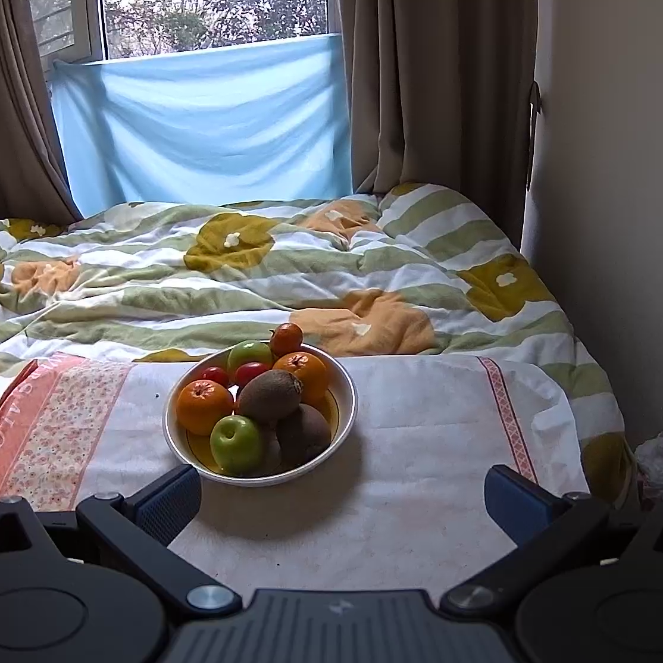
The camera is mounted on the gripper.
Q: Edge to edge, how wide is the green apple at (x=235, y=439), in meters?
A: approx. 0.047 m
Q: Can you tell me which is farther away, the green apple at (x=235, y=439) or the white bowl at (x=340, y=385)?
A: the white bowl
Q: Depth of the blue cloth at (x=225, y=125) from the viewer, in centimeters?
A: approx. 142.1 cm
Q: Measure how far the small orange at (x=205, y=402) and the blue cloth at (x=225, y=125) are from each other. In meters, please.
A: approx. 1.379 m
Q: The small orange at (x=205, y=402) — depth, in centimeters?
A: approx. 42.3 cm
